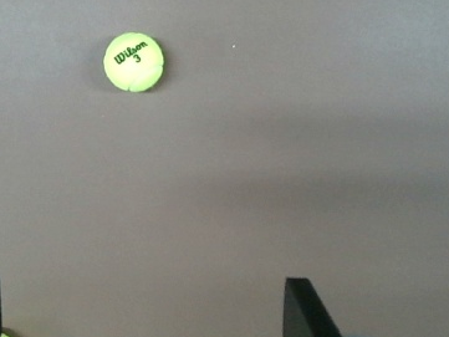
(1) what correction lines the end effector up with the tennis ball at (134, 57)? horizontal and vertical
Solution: 1.3in left and 4.0in up, then it's aligned.
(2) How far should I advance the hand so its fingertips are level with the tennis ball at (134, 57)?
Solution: 15.1in more.
